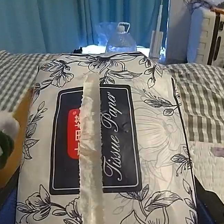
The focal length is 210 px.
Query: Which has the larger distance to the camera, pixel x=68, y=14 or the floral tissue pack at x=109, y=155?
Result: pixel x=68, y=14
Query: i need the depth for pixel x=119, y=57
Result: 12.0 cm
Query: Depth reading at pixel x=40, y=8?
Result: 134.7 cm
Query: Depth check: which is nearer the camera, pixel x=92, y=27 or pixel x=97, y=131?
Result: pixel x=97, y=131
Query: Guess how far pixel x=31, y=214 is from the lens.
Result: 7.5 cm
